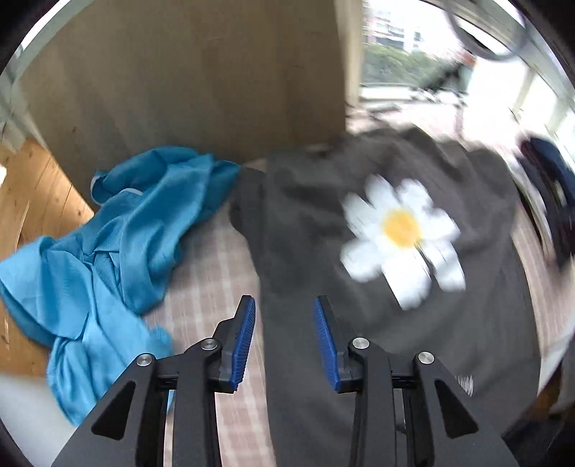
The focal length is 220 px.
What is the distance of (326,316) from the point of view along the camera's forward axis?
0.09 m

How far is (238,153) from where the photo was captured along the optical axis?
300mm

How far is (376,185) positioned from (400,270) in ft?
0.36

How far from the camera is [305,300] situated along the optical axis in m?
0.21

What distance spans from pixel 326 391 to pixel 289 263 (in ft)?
0.43

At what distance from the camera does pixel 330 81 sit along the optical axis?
0.758ft

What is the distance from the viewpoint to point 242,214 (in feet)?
0.83

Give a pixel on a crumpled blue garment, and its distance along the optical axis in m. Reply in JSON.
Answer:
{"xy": [108, 244], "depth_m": 0.219}

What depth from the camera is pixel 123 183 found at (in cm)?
24.1

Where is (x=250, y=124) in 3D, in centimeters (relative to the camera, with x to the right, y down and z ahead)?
(-4.5, -15.6, 26.8)

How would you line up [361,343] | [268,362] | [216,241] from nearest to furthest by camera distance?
1. [361,343]
2. [268,362]
3. [216,241]

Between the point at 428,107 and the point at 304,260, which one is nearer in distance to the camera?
the point at 304,260

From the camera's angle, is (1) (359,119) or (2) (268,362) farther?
(1) (359,119)

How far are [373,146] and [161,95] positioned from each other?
0.29m

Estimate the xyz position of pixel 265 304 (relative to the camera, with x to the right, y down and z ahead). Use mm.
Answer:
(-18, 63, 211)

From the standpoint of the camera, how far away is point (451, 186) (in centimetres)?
23.8

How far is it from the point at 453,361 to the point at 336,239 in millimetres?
195

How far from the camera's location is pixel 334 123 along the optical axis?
11.21 inches
